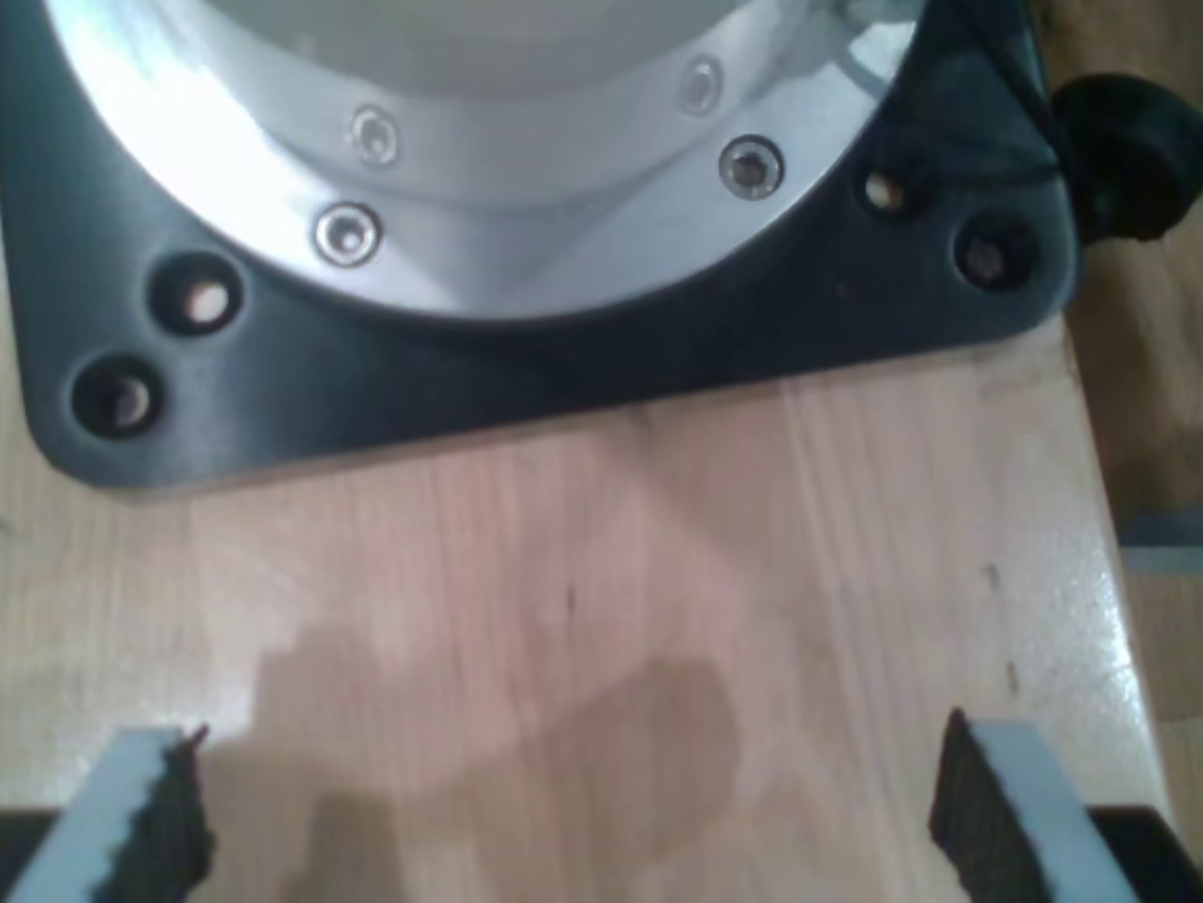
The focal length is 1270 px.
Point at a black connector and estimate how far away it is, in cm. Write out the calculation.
Location: (1136, 149)
Edges: (1161, 86), (1161, 237)
Apparent size = 237 − 86 = 151 px
Real size ≈ 2.2 cm
Distance from the camera = focal length × real size / apparent size = 1270 × 2.2 / 151 = 18.5 cm
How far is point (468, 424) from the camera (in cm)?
17.9
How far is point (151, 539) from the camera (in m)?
0.18
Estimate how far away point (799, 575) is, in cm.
18.4
